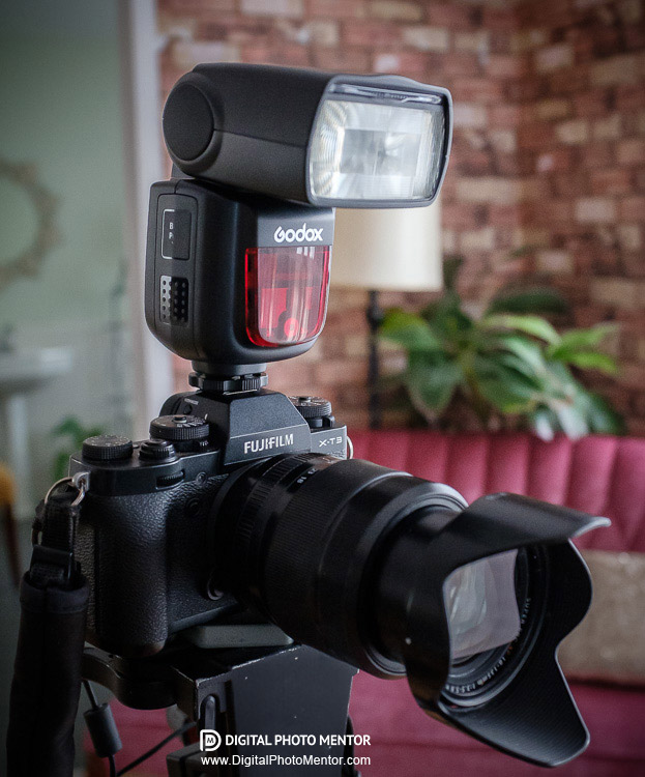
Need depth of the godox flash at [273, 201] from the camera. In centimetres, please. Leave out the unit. 51.4
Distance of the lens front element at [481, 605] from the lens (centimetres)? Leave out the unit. 49.0
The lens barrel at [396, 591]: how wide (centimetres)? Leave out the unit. 7.7
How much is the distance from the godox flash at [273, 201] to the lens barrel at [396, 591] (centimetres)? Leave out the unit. 16.9
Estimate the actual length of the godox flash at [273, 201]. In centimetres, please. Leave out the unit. 14.0
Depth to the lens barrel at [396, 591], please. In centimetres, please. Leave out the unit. 46.1
